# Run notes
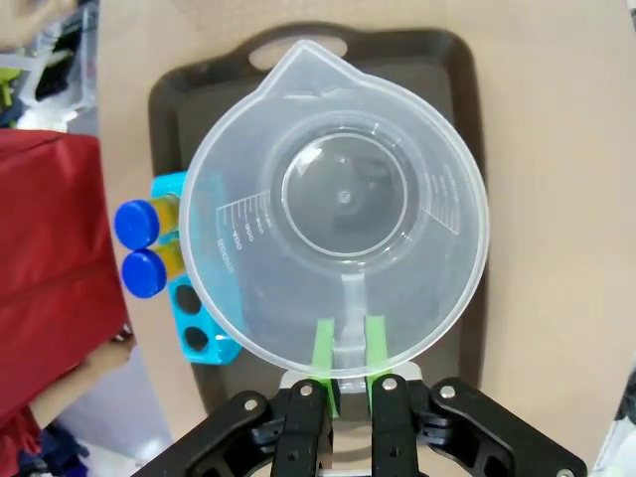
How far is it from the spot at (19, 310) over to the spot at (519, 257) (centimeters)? 52.9
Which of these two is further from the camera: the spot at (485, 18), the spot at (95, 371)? spot at (95, 371)
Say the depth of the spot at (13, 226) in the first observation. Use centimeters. 29.9
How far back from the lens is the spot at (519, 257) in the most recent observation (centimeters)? 29.7
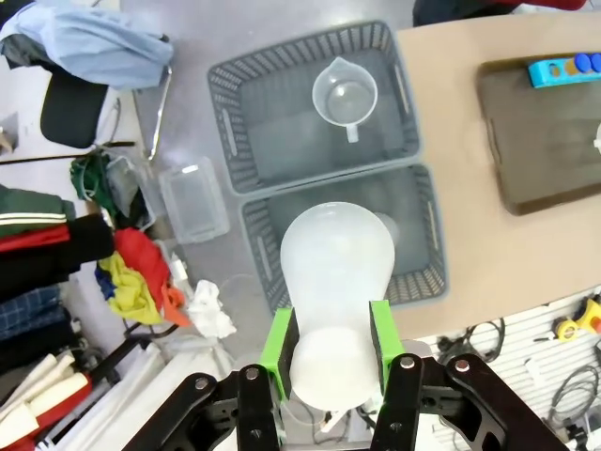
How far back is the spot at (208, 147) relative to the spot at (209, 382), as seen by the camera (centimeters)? 146.8
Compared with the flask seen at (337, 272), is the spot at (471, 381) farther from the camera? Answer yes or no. no
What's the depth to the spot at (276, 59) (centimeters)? 53.3
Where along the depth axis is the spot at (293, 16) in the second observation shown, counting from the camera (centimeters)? 137.0
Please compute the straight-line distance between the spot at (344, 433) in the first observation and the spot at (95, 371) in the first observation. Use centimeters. 44.0
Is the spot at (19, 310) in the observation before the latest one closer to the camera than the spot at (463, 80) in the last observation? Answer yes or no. yes
